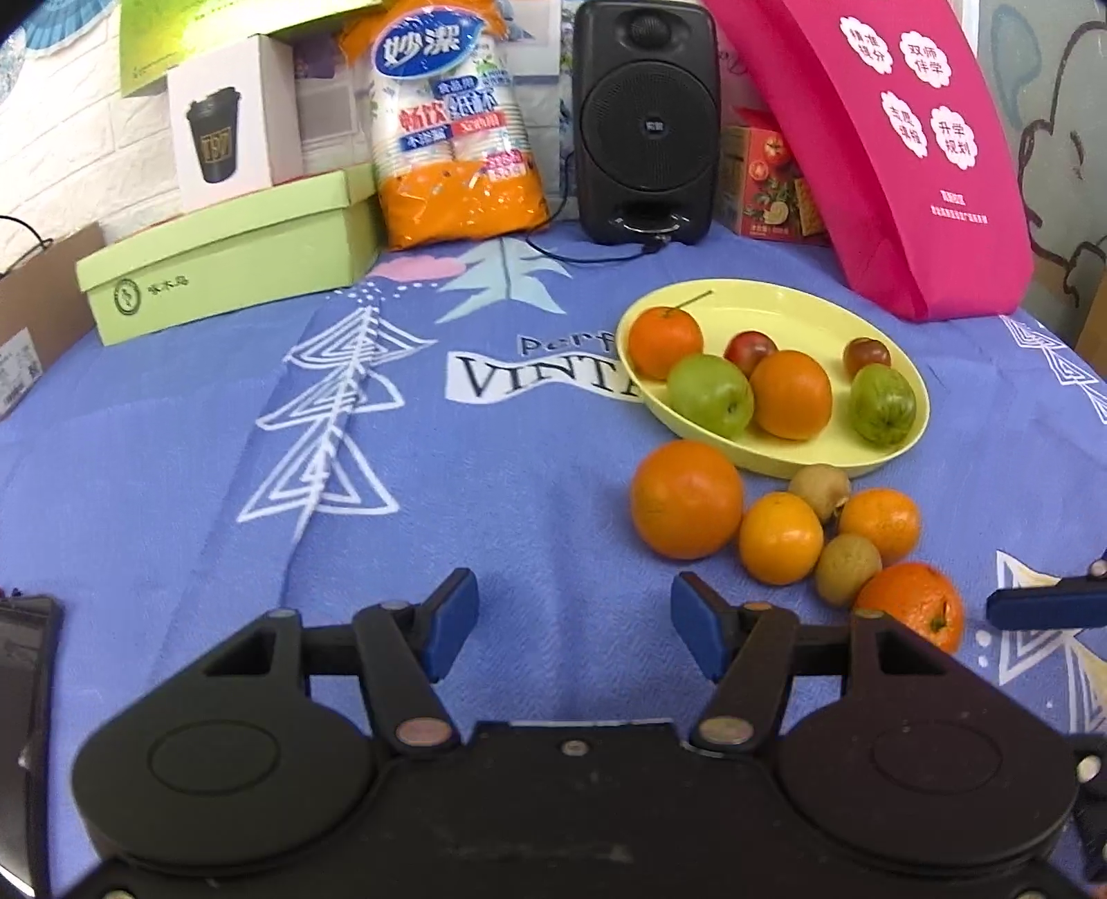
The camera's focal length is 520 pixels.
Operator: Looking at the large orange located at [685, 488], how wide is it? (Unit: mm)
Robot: 41
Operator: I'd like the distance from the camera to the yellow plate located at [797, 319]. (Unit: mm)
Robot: 336
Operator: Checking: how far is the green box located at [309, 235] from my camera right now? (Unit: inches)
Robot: 13.7
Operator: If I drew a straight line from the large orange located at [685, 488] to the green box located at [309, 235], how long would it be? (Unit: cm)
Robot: 35.6
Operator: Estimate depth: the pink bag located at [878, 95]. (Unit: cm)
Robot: 32.5
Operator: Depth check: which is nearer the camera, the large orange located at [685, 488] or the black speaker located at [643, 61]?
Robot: large orange
